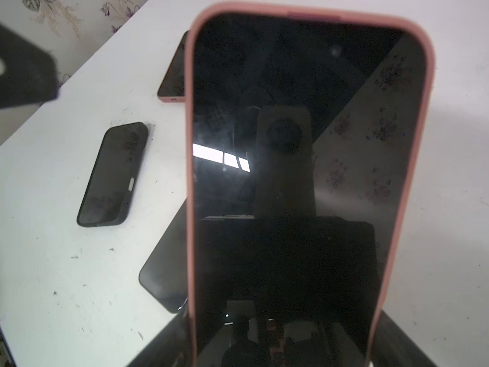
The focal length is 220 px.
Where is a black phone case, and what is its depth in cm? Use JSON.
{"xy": [136, 126], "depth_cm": 33.6}
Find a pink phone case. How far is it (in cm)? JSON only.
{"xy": [379, 21], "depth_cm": 6.3}
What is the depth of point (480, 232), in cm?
19.8
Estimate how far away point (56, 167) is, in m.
0.360
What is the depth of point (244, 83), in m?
0.067
